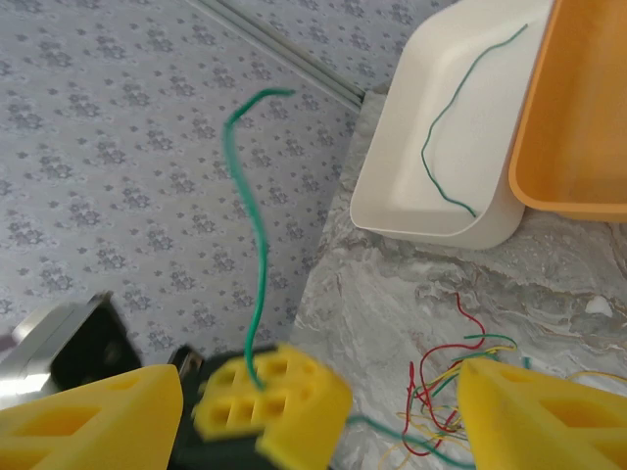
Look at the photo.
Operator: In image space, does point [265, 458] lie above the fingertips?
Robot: no
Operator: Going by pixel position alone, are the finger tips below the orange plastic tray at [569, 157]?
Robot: yes
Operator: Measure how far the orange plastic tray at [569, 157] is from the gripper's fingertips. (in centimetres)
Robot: roughly 43.4cm
